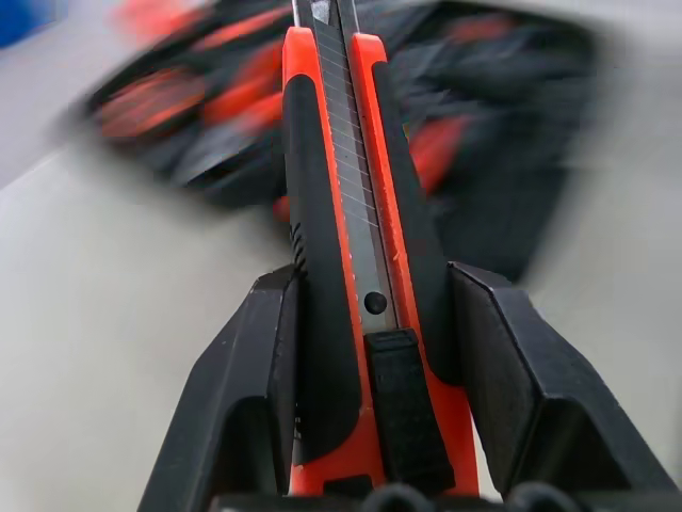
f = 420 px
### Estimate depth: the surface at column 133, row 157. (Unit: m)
0.240

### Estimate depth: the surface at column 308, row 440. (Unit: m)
0.073

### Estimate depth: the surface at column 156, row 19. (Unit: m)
0.309

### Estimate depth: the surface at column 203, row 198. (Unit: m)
0.218

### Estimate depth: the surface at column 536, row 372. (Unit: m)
0.057

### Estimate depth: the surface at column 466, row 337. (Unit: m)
0.078

